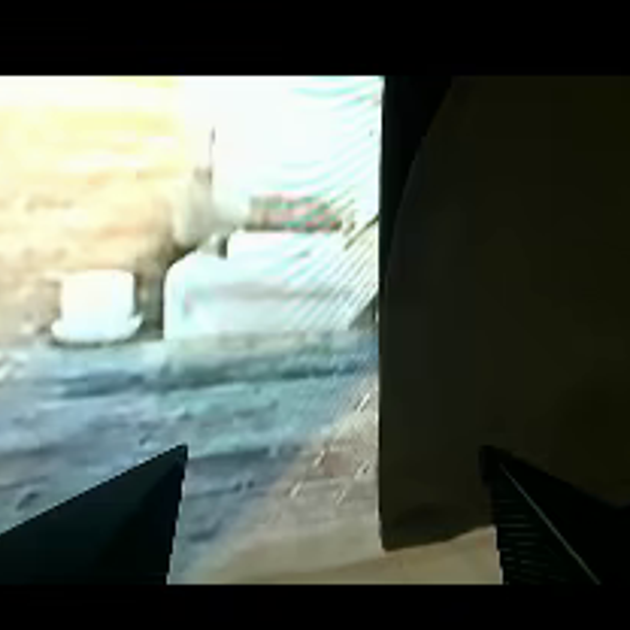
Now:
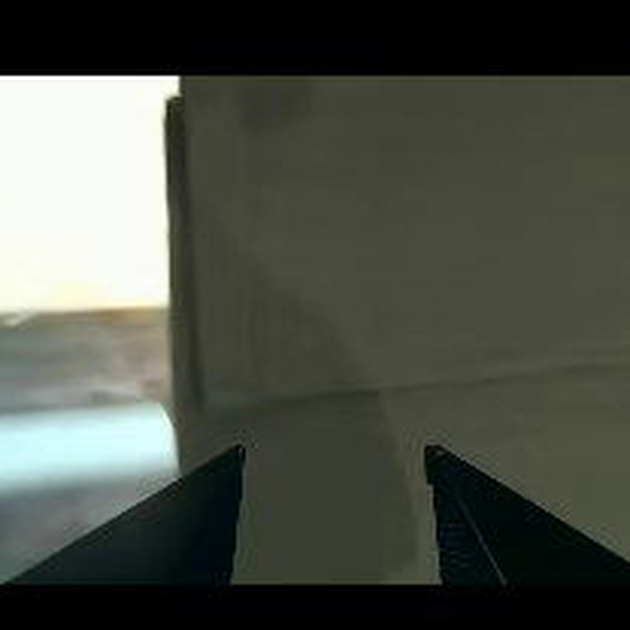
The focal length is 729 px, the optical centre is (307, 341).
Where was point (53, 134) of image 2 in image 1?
out of view
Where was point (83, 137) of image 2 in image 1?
out of view
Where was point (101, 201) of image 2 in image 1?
out of view
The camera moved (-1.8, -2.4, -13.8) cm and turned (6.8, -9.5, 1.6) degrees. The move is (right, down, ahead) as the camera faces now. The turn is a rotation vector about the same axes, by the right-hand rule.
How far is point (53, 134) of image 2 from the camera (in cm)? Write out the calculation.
Match in image 1: out of view, so can't triangulate
Depth by eye ≈ 26.2 cm
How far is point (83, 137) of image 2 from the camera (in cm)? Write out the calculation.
Match in image 1: out of view, so can't triangulate
Depth by eye ≈ 26.5 cm
